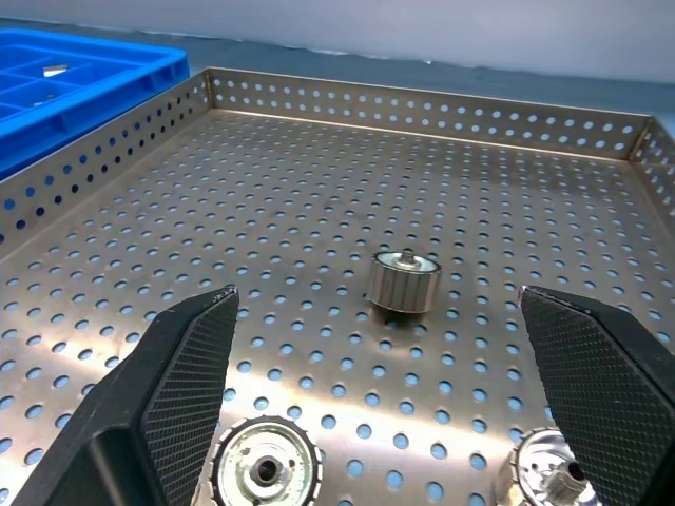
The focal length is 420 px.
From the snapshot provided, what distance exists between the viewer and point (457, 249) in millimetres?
276

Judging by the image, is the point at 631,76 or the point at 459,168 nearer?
the point at 459,168

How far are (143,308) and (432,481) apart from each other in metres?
0.170

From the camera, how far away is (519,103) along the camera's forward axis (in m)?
0.373

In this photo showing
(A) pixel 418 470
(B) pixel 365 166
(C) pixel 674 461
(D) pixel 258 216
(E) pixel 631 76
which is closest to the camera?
(C) pixel 674 461

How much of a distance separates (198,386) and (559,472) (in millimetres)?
128

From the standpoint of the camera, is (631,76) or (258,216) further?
(631,76)

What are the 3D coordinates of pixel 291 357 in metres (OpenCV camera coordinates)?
(-0.019, 0.052, 0.209)

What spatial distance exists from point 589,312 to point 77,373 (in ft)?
0.699

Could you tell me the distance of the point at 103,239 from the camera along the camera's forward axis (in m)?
0.278

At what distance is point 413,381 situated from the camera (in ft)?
0.660

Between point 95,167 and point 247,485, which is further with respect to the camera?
point 95,167

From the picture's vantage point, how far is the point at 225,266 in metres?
0.259

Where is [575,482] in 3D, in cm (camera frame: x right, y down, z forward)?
(7.9, 7.4, 13.3)

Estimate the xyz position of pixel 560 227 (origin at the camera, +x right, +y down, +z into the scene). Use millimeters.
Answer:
(165, -19, 297)

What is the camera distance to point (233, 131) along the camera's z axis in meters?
0.407

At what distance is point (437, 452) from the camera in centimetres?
17.4

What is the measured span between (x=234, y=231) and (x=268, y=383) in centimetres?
12.3

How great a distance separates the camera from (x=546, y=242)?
28.2cm

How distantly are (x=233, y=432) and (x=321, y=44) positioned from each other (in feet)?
1.925

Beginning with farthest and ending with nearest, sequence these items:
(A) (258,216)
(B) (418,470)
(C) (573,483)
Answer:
(A) (258,216)
(B) (418,470)
(C) (573,483)

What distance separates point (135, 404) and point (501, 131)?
40.6 centimetres

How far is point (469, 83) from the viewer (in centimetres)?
52.5
